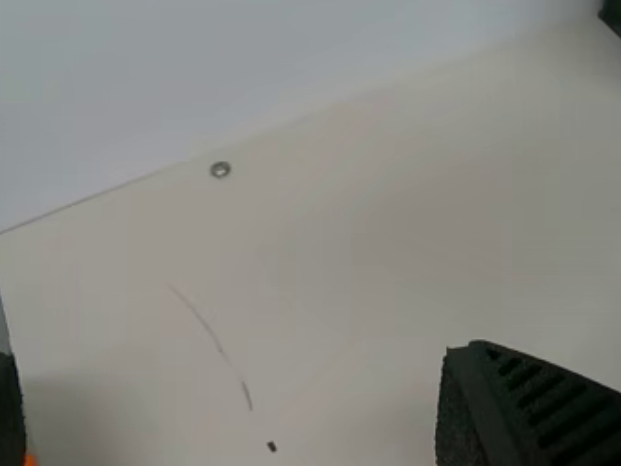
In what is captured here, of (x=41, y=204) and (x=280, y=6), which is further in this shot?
(x=41, y=204)

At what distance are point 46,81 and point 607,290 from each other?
1.171ft

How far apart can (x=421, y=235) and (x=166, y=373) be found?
0.604 ft

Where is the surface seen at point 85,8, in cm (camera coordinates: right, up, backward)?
(-12.6, 12.5, -40.4)

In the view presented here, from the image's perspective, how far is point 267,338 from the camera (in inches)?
17.08

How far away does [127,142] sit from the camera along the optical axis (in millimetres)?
484

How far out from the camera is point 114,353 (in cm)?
43.6

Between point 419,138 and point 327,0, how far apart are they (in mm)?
114

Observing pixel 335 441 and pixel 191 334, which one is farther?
pixel 191 334

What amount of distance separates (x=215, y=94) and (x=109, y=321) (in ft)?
0.546

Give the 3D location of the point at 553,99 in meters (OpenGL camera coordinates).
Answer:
(0.172, 0.093, -0.525)

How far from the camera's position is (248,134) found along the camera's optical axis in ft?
1.721

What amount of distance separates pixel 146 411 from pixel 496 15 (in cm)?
37.1

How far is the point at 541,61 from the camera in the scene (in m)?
0.548

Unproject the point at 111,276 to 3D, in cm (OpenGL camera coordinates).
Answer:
(-13.2, -2.9, -46.9)

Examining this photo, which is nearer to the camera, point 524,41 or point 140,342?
point 140,342

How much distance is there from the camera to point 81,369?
0.431 meters

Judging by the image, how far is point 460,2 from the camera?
0.515m

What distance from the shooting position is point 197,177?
51.0 centimetres

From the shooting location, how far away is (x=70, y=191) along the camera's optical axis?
0.495 m

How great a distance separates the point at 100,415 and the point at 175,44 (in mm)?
229

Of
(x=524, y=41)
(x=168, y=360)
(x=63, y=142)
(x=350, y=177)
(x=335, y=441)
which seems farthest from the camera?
(x=524, y=41)

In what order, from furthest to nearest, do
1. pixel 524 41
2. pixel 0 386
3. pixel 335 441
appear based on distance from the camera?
pixel 524 41
pixel 335 441
pixel 0 386
